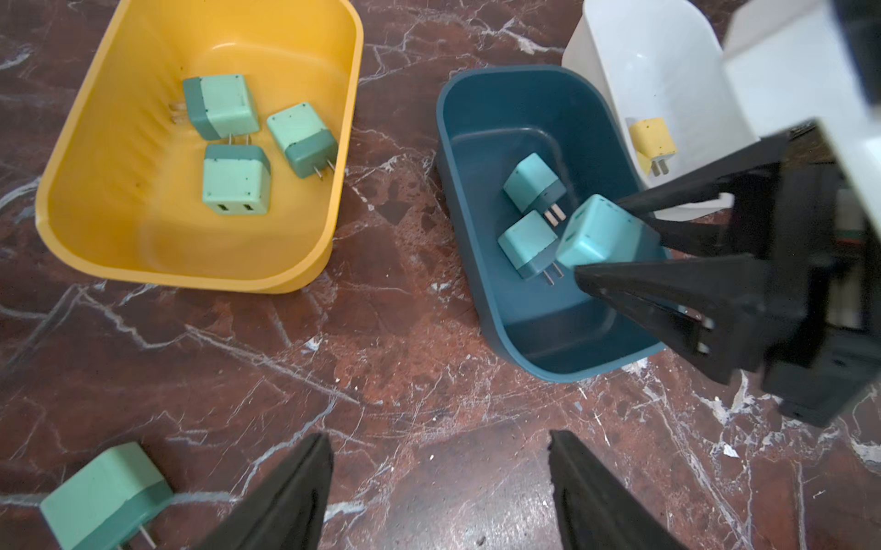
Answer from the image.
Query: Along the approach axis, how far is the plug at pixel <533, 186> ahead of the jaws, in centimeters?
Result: 21.4 centimeters.
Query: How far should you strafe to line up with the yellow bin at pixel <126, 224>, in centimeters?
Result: Left: 22.5 centimeters.
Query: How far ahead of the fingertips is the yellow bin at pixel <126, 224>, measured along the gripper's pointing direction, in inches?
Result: 6.0 inches.
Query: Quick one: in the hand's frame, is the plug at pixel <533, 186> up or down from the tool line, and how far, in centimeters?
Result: Up: 2.9 centimeters.
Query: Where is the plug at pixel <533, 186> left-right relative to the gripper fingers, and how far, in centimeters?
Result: Right: 8.5 centimeters.
